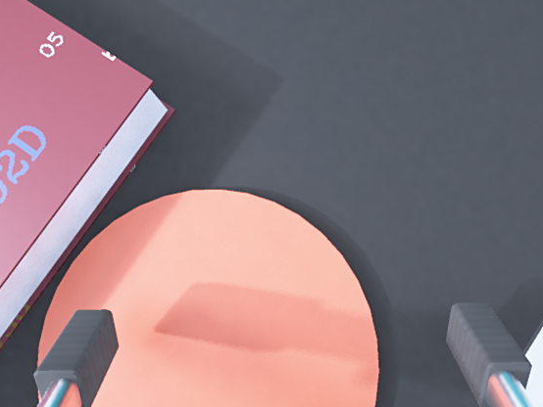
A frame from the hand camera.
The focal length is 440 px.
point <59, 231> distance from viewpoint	12.6 centimeters.
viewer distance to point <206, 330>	12.5 centimeters.
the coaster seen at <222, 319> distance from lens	12.5 centimeters.
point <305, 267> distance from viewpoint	12.6 centimeters.
